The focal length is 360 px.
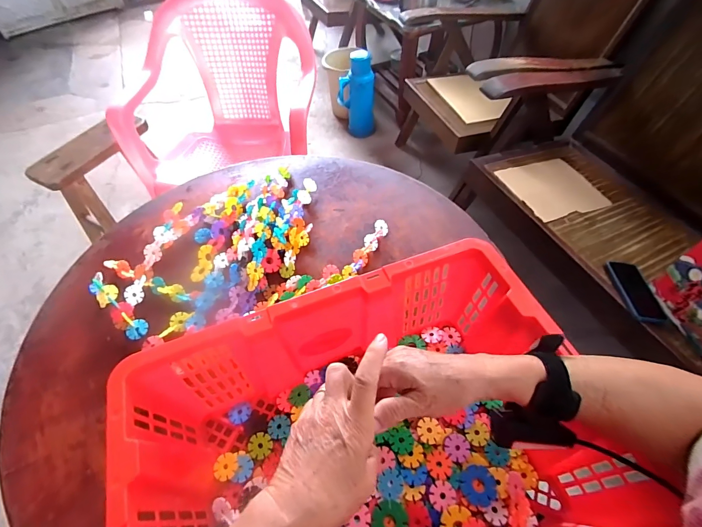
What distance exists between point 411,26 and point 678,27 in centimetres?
80.4

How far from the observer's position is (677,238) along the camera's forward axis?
908mm

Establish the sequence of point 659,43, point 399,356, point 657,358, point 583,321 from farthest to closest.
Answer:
point 659,43, point 583,321, point 657,358, point 399,356

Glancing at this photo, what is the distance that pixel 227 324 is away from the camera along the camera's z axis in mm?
410

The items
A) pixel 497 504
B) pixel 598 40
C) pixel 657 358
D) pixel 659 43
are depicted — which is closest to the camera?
pixel 497 504

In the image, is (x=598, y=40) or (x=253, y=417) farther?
(x=598, y=40)

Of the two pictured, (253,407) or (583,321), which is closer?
(253,407)

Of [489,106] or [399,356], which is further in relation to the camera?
[489,106]

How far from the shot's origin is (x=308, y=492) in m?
0.254

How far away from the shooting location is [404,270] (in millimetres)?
458

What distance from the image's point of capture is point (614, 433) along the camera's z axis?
0.327 meters

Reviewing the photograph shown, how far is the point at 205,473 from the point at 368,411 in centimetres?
30.1

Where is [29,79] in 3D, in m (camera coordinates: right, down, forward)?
(-1.772, -1.010, 1.973)

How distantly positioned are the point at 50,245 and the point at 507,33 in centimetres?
197.8

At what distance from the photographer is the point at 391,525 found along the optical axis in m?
0.410

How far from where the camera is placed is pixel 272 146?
1.159 meters

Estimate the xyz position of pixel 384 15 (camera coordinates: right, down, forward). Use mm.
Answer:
(137, -1008, 1456)

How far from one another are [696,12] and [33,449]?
157.5cm

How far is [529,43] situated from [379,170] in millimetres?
974

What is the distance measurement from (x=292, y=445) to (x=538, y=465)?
0.350 metres

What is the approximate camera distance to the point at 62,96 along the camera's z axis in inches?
71.98

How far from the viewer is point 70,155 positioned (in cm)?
104.9

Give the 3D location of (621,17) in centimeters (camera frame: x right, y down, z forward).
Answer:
(79.7, -72.4, 105.5)
